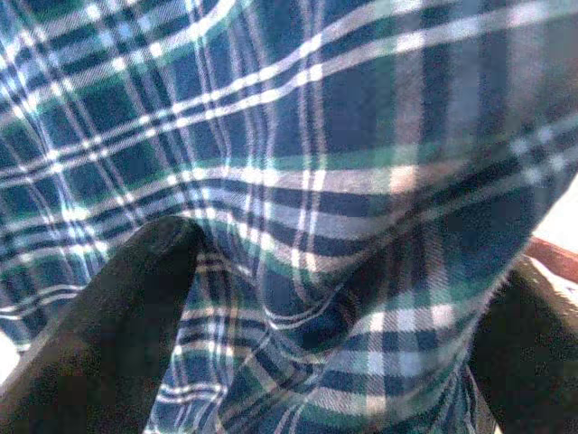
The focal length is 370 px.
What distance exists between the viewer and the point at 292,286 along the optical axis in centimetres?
6.7

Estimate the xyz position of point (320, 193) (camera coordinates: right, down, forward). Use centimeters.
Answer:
(0.4, -0.3, 5.8)

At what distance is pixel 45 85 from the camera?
87 mm

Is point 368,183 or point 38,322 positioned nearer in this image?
point 368,183

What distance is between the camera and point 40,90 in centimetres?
8.7

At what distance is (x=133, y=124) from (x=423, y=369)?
83 mm

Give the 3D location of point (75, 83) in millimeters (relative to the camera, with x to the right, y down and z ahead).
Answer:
(-52, -31, 87)

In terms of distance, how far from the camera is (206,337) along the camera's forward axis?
0.353ft

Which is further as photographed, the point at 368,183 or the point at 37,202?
the point at 37,202

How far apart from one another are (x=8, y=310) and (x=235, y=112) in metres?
0.088

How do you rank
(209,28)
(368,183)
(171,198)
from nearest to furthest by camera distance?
(368,183), (209,28), (171,198)

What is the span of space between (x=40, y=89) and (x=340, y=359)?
0.299 ft

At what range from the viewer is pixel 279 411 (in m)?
0.070

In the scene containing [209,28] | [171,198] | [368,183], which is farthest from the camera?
[171,198]

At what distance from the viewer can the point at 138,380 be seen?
2.63 inches

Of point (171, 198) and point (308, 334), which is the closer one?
point (308, 334)

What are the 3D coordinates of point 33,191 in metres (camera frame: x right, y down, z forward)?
(-0.074, -0.007, 0.103)

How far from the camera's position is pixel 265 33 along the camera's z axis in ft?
0.208

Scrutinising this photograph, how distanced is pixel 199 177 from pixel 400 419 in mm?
68

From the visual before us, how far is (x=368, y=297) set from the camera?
0.218 feet

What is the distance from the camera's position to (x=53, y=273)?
0.355ft

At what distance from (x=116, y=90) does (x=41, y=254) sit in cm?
5.5
